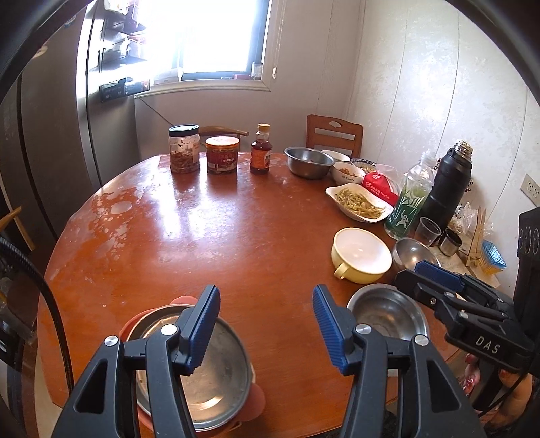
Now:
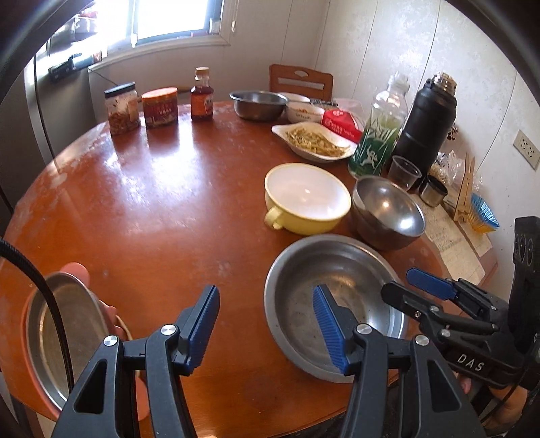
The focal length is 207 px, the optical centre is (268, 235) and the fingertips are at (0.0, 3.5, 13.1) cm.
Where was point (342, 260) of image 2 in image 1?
[386, 301]
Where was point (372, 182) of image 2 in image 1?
[406, 242]
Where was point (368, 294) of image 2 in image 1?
[402, 324]
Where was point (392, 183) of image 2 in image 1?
[420, 242]
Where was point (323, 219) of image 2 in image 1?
[374, 272]
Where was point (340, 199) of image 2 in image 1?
[384, 256]
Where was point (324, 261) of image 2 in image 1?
[373, 302]
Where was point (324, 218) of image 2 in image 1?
[375, 271]
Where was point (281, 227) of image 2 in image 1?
[344, 277]
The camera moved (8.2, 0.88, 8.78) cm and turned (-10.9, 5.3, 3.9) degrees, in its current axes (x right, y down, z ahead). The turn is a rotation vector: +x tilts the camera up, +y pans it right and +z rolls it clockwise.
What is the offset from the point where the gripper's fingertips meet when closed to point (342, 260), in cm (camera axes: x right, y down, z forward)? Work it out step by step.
In image 1: (386, 301)
Lens distortion: too large to triangulate
Depth by eye ~ 21.7 cm
Right of the camera ~ 8.2 cm
Down from the camera ~ 2.8 cm
From the fingertips = (right, down, depth) - fingertips = (8.2, 2.8, 21.7) - (0.0, 3.5, 13.1) = (8.2, -0.7, 8.6) cm
Is that point where the fingertips would close? no
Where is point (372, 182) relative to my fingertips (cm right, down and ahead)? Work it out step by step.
In image 1: (406, 242)
Lens distortion: too large to triangulate
Depth by eye ~ 27.5 cm
Right of the camera ~ 15.6 cm
Down from the camera ~ -8.0 cm
From the fingertips = (right, down, depth) - fingertips = (15.6, -8.0, 27.5) - (0.0, 3.5, 13.1) = (15.6, -11.5, 14.4) cm
Is that point where the fingertips would close? no
